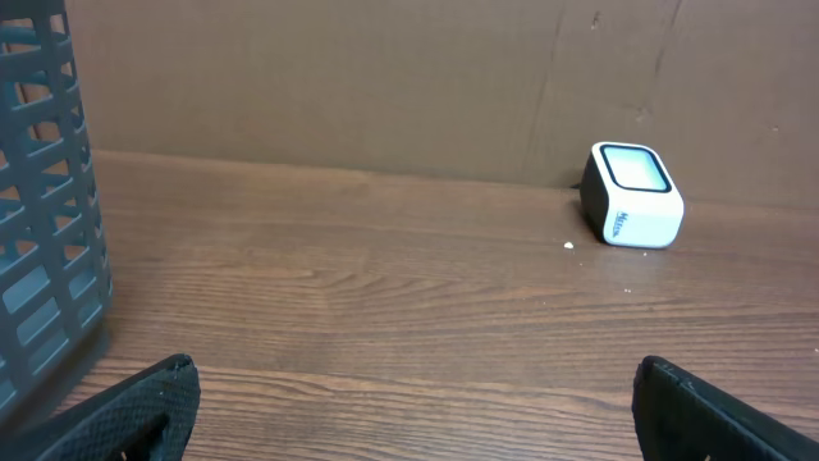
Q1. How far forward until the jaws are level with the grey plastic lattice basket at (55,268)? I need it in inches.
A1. 4.7

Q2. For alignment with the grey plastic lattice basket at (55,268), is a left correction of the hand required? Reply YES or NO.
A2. YES

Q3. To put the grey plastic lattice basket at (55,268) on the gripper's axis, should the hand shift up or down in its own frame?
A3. down

